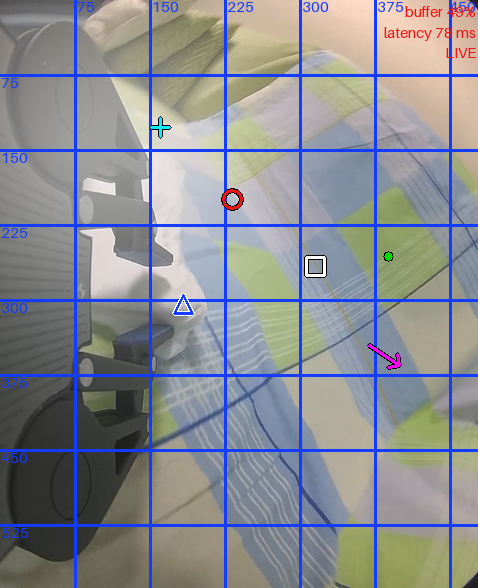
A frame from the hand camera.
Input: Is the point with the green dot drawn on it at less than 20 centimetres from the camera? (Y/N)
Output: N
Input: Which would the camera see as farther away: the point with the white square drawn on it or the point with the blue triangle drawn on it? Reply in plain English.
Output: I'd go with the point with the white square drawn on it.
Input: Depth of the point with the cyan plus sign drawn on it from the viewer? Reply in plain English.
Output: Close to 45 centimetres.
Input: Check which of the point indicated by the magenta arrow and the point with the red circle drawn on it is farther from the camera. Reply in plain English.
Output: The point with the red circle drawn on it is deeper.
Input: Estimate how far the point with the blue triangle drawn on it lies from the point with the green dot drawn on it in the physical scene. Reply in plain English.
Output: Best guess: 39 centimetres.
